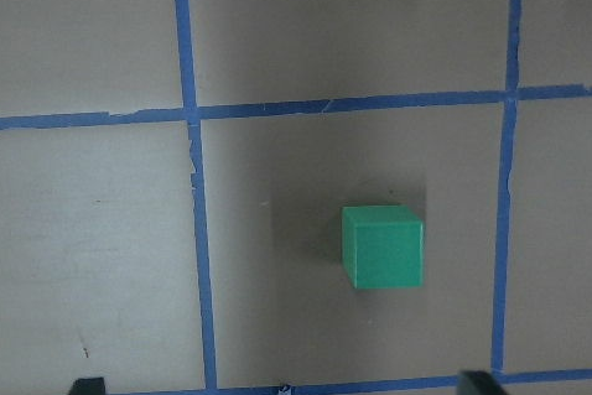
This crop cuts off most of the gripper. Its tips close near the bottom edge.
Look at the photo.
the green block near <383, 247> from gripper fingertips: 26.5 cm
